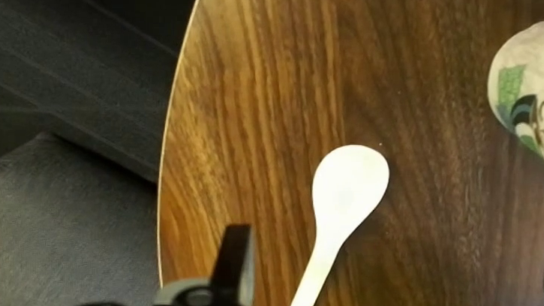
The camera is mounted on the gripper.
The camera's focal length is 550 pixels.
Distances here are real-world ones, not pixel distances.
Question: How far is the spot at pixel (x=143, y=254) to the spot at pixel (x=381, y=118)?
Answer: 81.7 centimetres

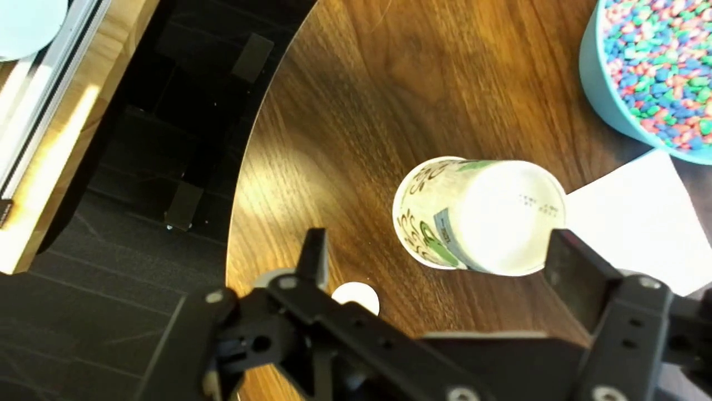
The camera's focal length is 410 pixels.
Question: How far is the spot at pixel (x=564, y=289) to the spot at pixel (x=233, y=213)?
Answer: 23.6 centimetres

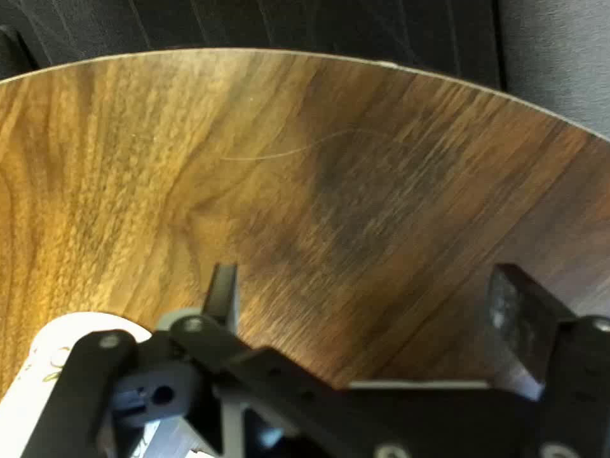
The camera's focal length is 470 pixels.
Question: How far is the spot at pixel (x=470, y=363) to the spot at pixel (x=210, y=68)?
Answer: 20.2 centimetres

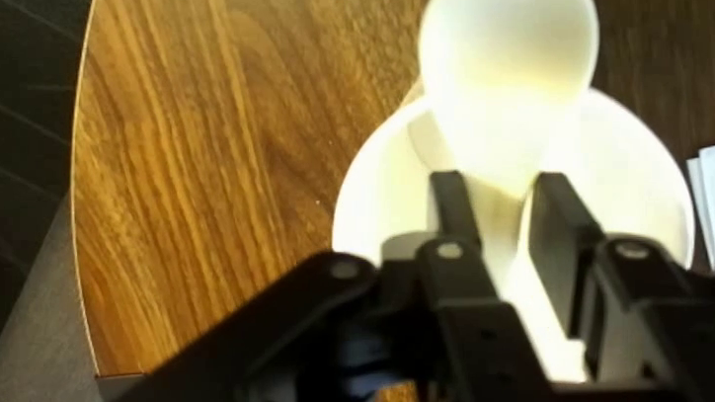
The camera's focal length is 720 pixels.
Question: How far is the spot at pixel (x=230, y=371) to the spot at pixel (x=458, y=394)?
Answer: 3.0 centimetres

